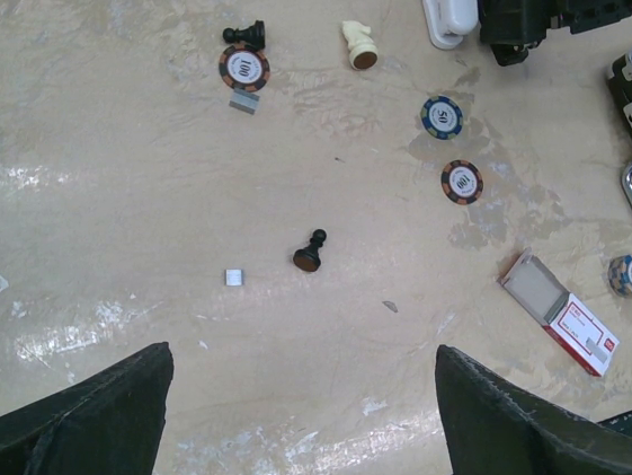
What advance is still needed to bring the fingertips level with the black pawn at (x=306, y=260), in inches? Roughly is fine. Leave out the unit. 7
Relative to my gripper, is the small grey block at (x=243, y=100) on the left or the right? left
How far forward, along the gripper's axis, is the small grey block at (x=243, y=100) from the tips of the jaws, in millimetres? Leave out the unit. 269
